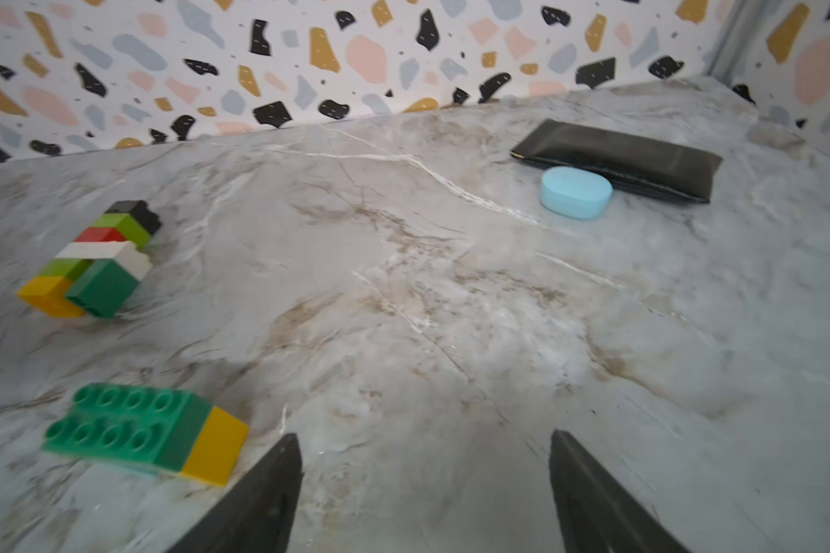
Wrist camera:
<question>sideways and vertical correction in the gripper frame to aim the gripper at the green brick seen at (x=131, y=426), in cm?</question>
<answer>To center the green brick seen at (x=131, y=426) on the tool axis, the gripper moves 14.6 centimeters to the left and 4.6 centimeters down.</answer>
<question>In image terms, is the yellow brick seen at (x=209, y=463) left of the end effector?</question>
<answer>Yes.</answer>
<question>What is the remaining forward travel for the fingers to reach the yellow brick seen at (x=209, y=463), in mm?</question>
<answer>The forward distance from the fingertips along the gripper's axis to the yellow brick seen at (x=209, y=463) is 48 millimeters.</answer>
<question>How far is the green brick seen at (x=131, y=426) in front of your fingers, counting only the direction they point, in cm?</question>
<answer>Projected onto the approach axis, the distance from the fingertips to the green brick seen at (x=131, y=426) comes to 4.3 centimeters.</answer>
